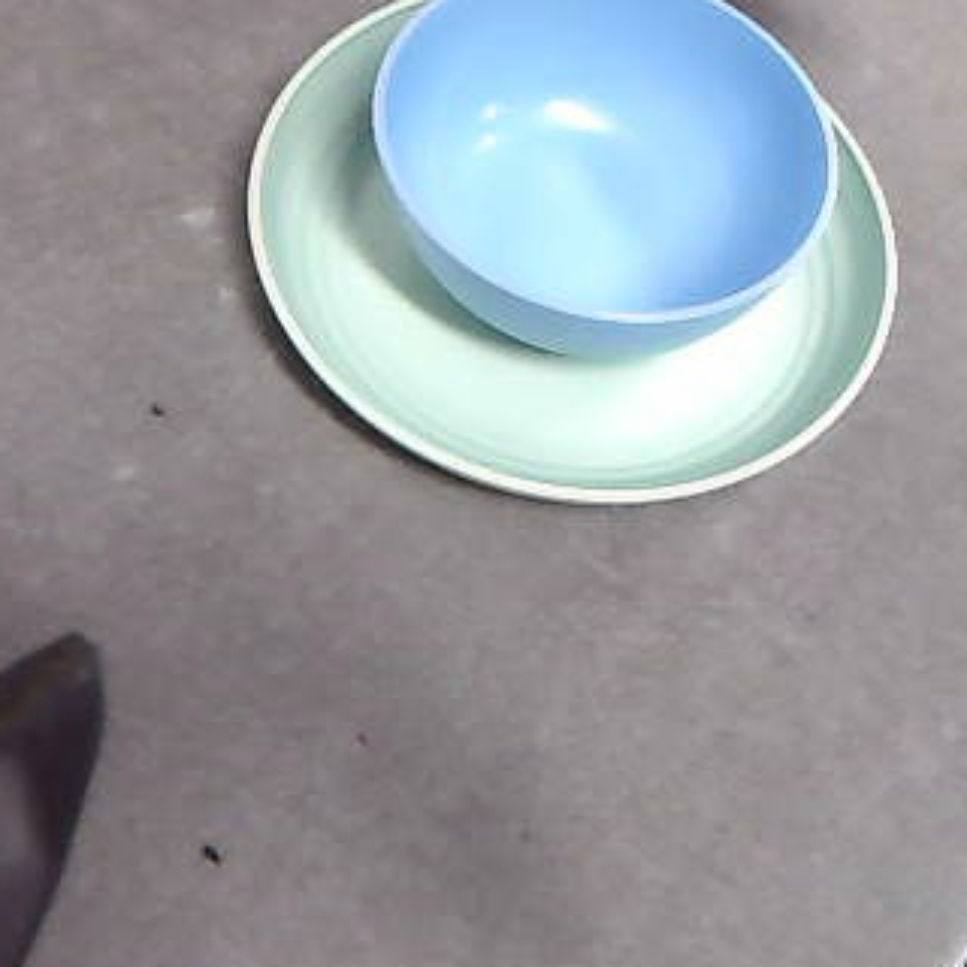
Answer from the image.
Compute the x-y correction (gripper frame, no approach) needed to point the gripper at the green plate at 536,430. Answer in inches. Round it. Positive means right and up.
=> -1, -4
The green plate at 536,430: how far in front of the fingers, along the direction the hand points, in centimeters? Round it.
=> 26
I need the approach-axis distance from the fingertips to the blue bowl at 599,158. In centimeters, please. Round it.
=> 34
